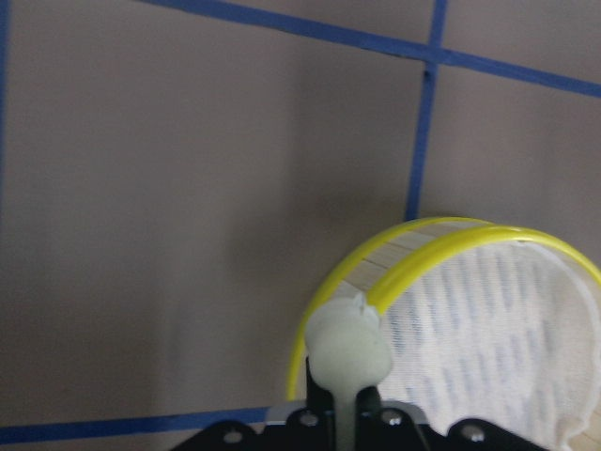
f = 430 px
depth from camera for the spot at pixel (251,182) 25.6 cm
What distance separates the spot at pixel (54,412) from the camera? 23.5 cm
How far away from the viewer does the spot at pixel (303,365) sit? 22.5 cm
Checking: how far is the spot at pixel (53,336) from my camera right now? 23.1 cm
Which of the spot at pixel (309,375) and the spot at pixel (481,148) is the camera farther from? The spot at pixel (481,148)
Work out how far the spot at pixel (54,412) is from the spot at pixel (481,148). 31.3 cm
